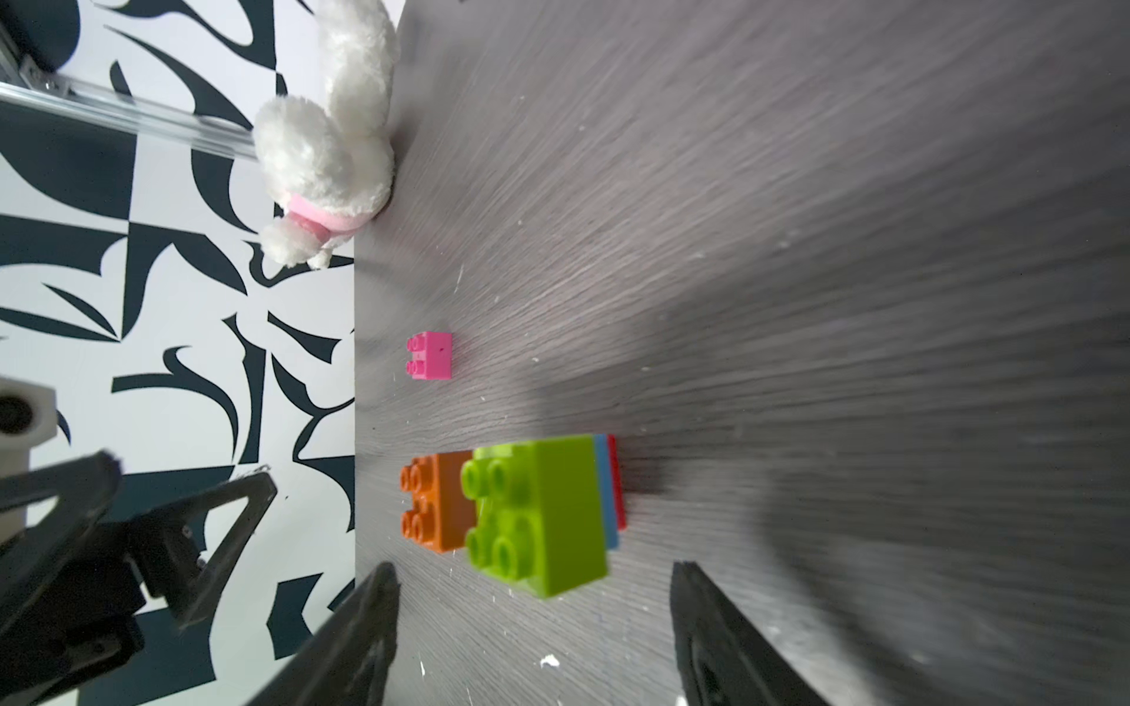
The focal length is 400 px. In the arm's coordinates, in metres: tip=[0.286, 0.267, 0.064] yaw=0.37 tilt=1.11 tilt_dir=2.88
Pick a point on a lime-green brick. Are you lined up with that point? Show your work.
Lime-green brick: at (535, 540)
Spot straight below the gripper: (551, 581)
Offset right in the picture ≈ 0.001 m
Offset up in the picture ≈ 0.010 m
Picture right, in the arm's axes = (cos(yaw), sin(yaw)) = (cos(0.37), sin(0.37)) = (0.932, 0.362)
Picture up, in the arm's axes = (-sin(yaw), cos(yaw)) = (-0.362, 0.932)
Move = offset right * picture right + offset up * picture up = 0.001 * (0.932, 0.362) + 0.010 * (-0.362, 0.932) = (-0.003, 0.010) m
Goal = tip + move = (0.286, 0.267) + (-0.003, 0.010) = (0.283, 0.277) m
Length of the move = sqrt((-0.003)^2 + 0.010^2) = 0.010 m
Lined up (within 0.02 m)? 0.010 < 0.02, so yes
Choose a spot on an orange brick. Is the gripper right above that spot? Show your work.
Orange brick: at (437, 523)
Spot straight below the gripper: (551, 581)
Offset right in the picture ≈ -0.055 m
Offset up in the picture ≈ 0.001 m
Picture right, in the arm's axes = (cos(yaw), sin(yaw)) = (cos(0.37), sin(0.37)) = (0.932, 0.362)
Picture up, in the arm's axes = (-sin(yaw), cos(yaw)) = (-0.362, 0.932)
Move = offset right * picture right + offset up * picture up = -0.055 * (0.932, 0.362) + 0.001 * (-0.362, 0.932) = (-0.052, -0.019) m
Goal = tip + move = (0.286, 0.267) + (-0.052, -0.019) = (0.234, 0.248) m
Length of the move = sqrt((-0.052)^2 + (-0.019)^2) = 0.055 m
Lined up (within 0.02 m)? 0.055 >= 0.02, so no
